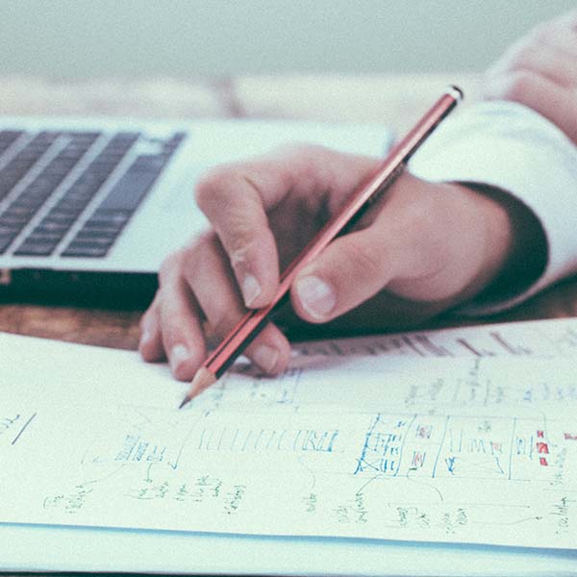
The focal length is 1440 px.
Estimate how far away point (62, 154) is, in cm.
68.6
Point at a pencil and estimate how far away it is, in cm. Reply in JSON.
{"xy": [321, 241], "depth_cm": 52.5}
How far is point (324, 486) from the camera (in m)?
0.445
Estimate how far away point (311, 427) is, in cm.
47.7
